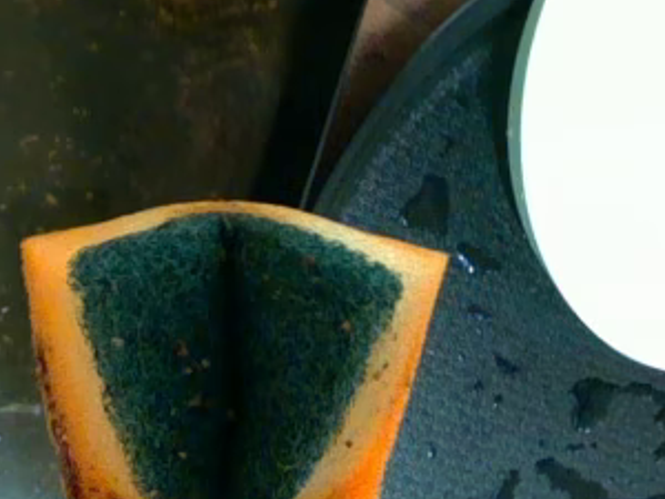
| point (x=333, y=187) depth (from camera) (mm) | 227 |
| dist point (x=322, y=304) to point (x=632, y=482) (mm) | 248 |
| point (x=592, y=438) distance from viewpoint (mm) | 280 |
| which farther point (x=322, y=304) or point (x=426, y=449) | point (x=426, y=449) |
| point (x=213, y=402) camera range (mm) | 78 |
